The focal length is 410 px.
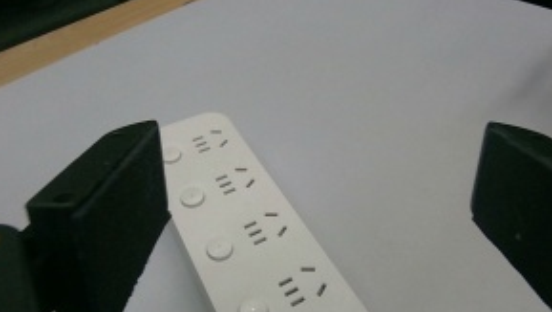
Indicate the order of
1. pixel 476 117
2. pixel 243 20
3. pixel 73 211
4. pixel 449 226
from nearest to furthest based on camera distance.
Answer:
pixel 73 211
pixel 449 226
pixel 476 117
pixel 243 20

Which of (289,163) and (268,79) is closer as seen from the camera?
(289,163)

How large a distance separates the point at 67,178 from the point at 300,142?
0.877 ft

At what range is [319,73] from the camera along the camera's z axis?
0.407 metres

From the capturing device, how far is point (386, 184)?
30.4cm

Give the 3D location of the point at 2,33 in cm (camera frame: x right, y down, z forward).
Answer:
(-108.2, -48.5, 167.0)

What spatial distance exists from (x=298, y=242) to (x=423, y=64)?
269 mm

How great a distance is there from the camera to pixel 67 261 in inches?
2.80

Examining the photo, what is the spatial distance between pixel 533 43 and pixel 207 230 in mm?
416

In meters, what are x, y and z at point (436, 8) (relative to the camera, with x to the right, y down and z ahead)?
(0.197, -0.180, 0.501)

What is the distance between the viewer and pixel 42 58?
1.479 feet

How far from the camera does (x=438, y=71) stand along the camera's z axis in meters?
0.408

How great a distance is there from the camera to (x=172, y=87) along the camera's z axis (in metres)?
0.394

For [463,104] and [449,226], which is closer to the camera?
[449,226]

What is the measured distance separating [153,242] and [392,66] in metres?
0.366

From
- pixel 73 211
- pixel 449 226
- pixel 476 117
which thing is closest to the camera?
pixel 73 211

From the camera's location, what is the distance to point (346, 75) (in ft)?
1.328

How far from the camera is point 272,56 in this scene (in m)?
0.431

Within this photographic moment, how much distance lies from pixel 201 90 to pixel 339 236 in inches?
7.76

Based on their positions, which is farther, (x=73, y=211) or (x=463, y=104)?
(x=463, y=104)

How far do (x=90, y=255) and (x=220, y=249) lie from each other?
6.35 inches

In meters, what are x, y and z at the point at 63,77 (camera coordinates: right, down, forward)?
(-0.206, -0.076, 0.409)

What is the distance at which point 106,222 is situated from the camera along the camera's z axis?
7.7 cm
